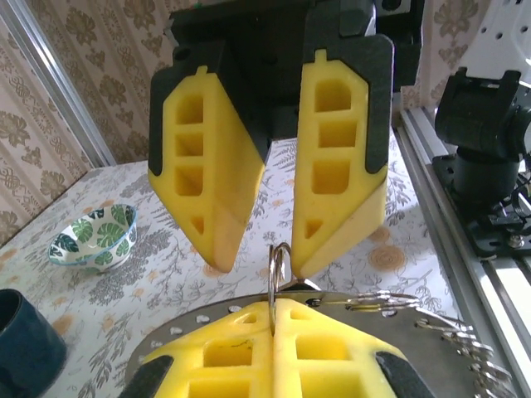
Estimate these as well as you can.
Set the gripper width for the leaf-patterned bowl: how wide is it?
11.6 centimeters.

Work out which of the glossy blue mug and the leaf-patterned bowl is closer to the camera.
The glossy blue mug.

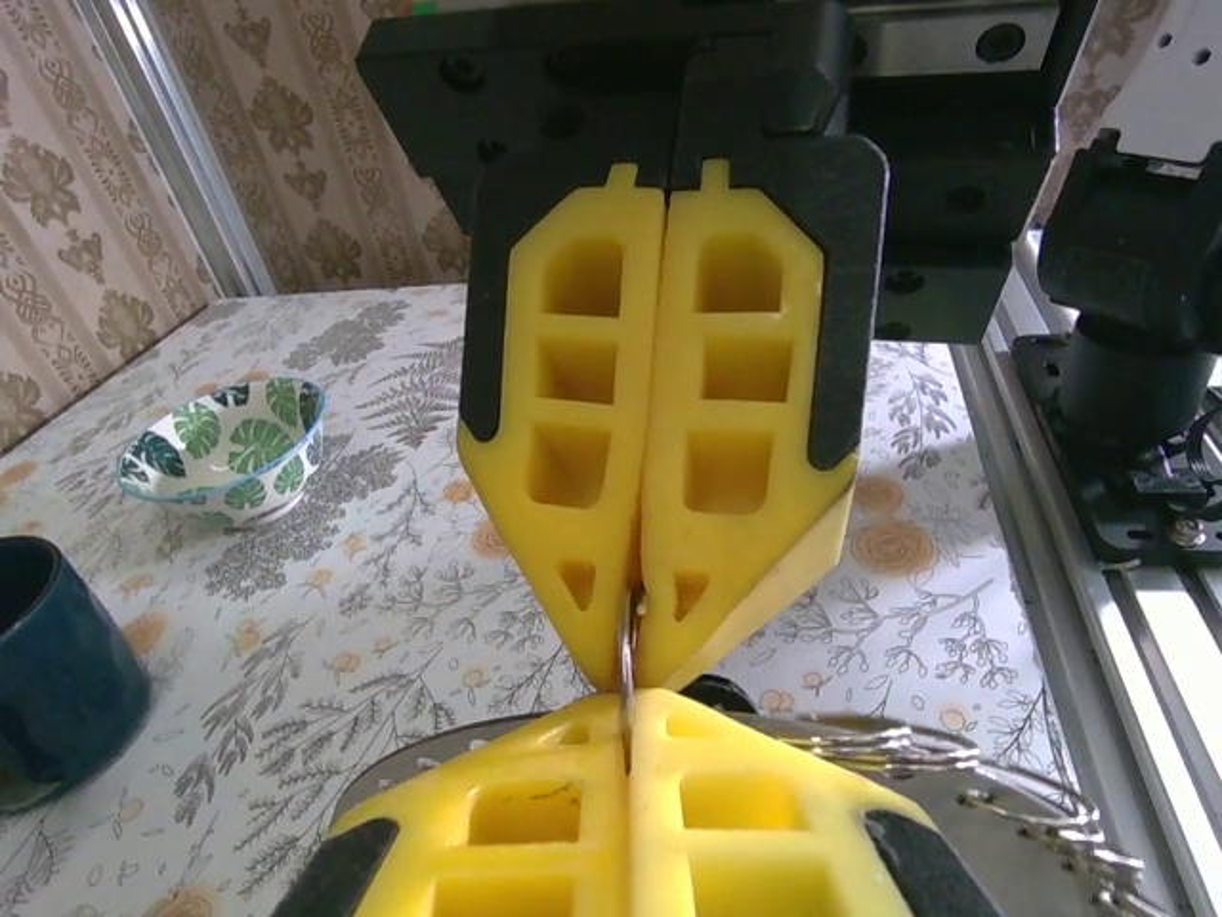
Work out which of the leaf-patterned bowl and the glossy blue mug is closer to the camera.
The glossy blue mug.

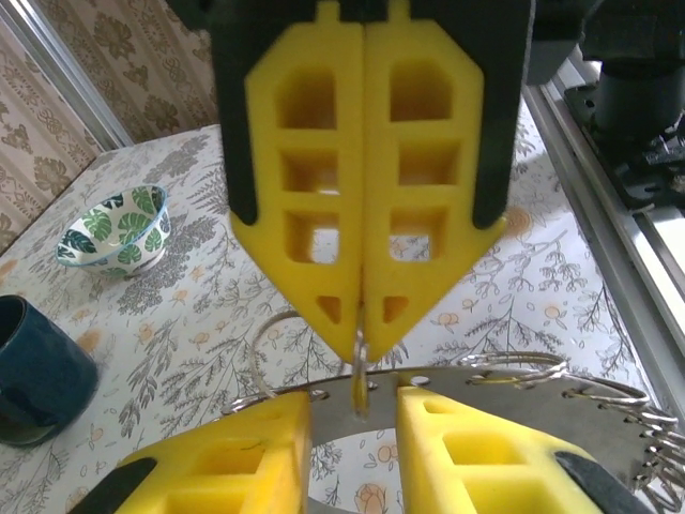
Work out which of the leaf-patterned bowl and the mug is closer to the camera.
The mug.

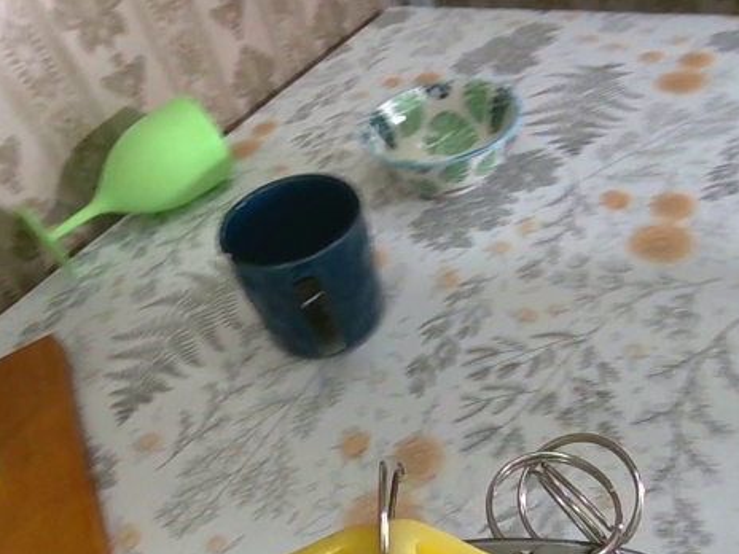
Work out which of the dark blue mug and the small leaf-patterned bowl is closer to the camera.
The dark blue mug.

